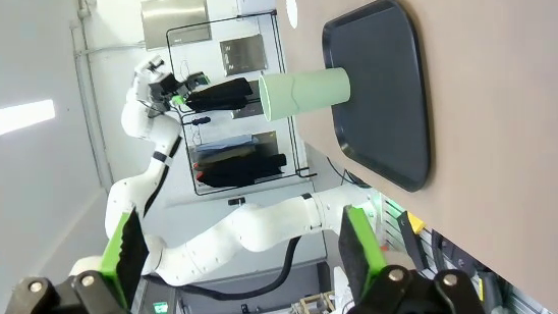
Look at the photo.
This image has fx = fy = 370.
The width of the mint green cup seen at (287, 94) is 7 cm.
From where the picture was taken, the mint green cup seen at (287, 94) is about 63 cm away.
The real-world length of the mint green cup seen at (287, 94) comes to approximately 17 cm.
